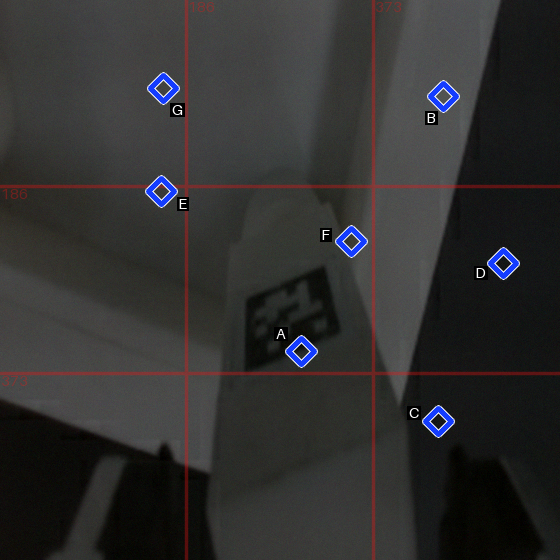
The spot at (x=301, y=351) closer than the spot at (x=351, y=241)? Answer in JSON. {"estimate": true}
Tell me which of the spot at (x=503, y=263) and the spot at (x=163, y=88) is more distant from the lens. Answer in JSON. {"estimate": "spot at (x=503, y=263)"}
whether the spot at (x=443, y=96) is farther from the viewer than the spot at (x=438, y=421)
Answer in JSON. {"estimate": false}
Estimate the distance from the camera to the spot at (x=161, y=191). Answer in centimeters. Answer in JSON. {"estimate_cm": 14.6}
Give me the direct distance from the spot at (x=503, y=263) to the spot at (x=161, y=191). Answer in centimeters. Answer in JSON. {"estimate_cm": 14.0}
